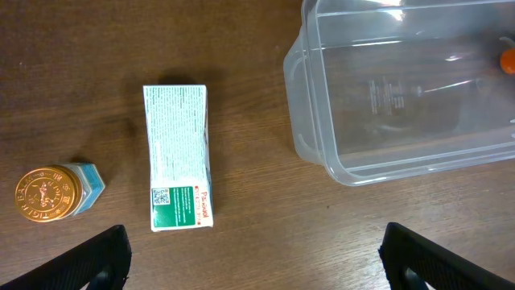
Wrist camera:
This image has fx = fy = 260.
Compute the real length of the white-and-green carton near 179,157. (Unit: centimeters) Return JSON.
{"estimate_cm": 11.9}

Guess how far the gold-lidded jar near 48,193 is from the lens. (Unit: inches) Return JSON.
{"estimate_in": 7.0}

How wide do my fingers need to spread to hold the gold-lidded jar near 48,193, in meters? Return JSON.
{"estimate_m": 0.038}

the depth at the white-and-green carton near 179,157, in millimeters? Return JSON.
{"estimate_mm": 214}

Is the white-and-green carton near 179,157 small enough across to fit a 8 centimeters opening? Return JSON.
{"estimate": true}

